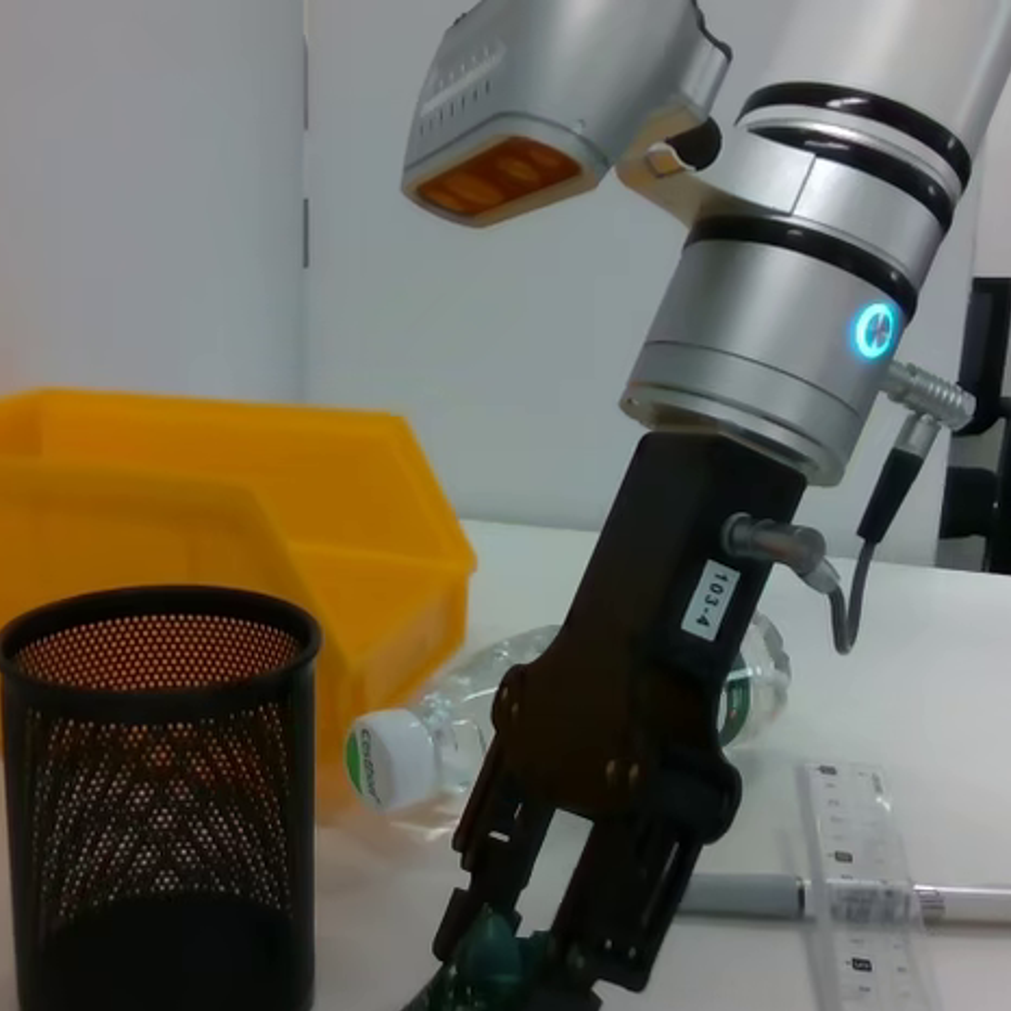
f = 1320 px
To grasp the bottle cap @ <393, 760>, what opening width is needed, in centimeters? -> approximately 3.0 cm
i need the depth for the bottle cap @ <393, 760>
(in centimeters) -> approximately 41.9 cm
